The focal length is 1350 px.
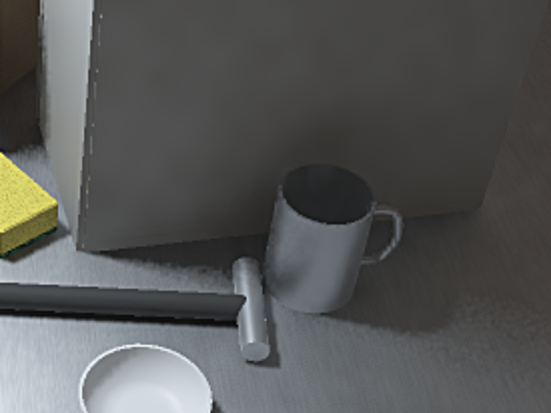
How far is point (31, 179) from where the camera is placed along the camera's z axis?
135.0cm

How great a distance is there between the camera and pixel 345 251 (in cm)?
127.9

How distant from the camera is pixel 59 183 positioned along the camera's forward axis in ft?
4.571

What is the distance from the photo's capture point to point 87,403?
117.2 centimetres

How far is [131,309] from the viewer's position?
1.272m
